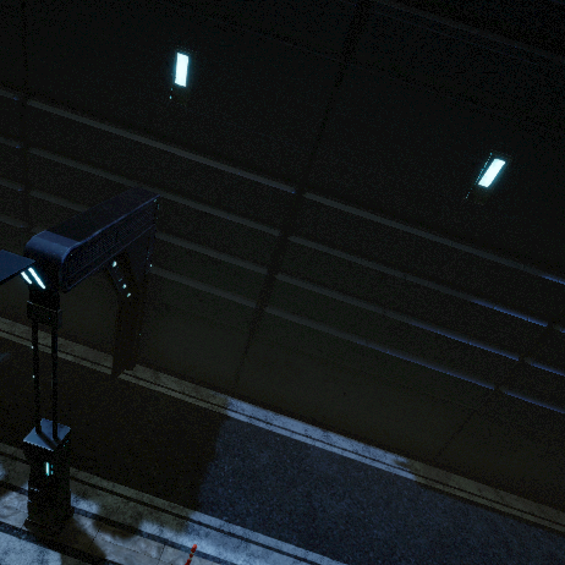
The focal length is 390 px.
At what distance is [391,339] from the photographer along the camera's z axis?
9287mm

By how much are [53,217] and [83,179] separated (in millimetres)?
1329

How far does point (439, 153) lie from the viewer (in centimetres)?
780

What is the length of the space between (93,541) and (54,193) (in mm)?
7437

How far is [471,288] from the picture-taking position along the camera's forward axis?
8.57 metres

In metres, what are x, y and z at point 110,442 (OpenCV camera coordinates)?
(-3.89, 3.61, 8.23)

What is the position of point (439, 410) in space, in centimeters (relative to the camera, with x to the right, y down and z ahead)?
(404, 335, 1024)

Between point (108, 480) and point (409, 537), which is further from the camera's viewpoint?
point (409, 537)

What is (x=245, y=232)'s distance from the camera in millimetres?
8605

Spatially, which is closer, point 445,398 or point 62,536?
point 62,536

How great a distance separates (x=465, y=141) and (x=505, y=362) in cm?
495

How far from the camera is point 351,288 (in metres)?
8.87

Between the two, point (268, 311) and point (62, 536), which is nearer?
point (62, 536)

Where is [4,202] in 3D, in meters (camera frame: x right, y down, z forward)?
(-6.57, -1.87, 8.93)

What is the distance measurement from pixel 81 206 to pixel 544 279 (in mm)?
10018

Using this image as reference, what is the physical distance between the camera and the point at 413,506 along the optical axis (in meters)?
9.46

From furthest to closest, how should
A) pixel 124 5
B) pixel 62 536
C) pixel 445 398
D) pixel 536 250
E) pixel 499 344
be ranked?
pixel 445 398 → pixel 499 344 → pixel 536 250 → pixel 124 5 → pixel 62 536

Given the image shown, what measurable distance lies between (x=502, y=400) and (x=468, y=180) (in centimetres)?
535

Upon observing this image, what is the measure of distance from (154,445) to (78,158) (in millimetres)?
6599

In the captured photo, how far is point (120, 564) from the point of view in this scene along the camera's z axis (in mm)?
6230

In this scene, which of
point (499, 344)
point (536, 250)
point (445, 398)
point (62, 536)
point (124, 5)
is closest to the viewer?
point (62, 536)

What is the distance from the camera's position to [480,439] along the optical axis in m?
10.5

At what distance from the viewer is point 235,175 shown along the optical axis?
26.7 feet
